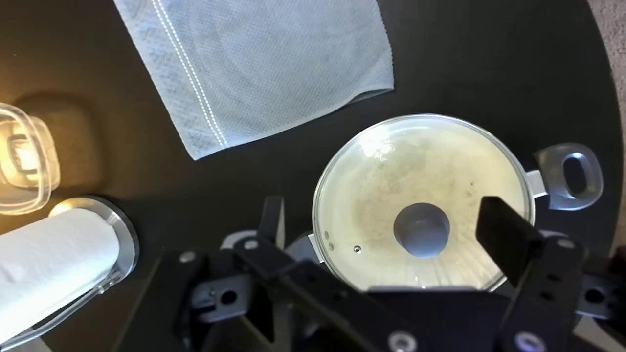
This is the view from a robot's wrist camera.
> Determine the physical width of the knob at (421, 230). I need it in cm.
6.4 centimetres.
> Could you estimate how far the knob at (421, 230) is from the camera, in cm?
41.7 centimetres.
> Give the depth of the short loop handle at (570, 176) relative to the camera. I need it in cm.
42.6 centimetres.
